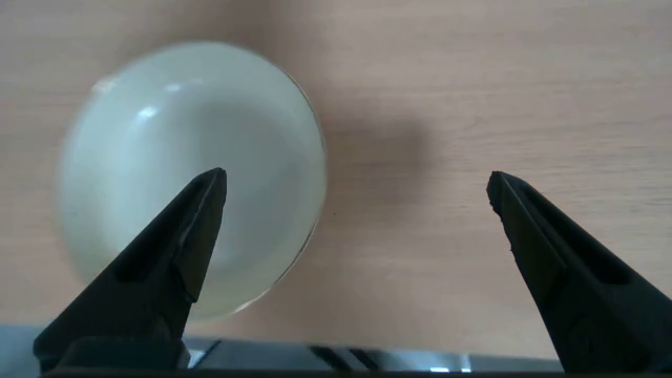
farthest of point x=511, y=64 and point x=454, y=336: point x=511, y=64
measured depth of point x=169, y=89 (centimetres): 20.3
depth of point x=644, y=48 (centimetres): 19.0
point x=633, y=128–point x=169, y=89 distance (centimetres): 25.7
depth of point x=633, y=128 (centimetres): 18.1
